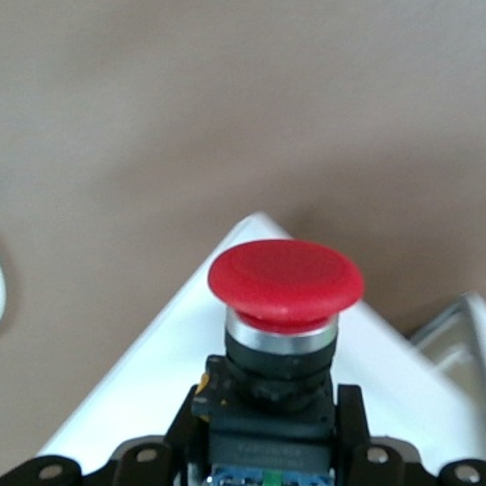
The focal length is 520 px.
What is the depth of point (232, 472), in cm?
13.5
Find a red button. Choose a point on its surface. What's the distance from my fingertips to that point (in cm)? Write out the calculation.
Where the fingertips would meet: pixel (278, 417), depth ≈ 16.4 cm
Red button: pixel (284, 286), depth ≈ 12.5 cm
Ahead = object depth - fingertip depth = 12.5 - 16.4 = -3.9 cm
Right of the fingertips ≈ 0.4 cm
Down from the fingertips ≈ -4.6 cm
Distance = √(ahead² + right² + down²) = √((-3.9)² + 0.4² + (-4.6)²) = 6.0 cm
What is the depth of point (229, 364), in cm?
13.4
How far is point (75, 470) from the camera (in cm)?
11.1
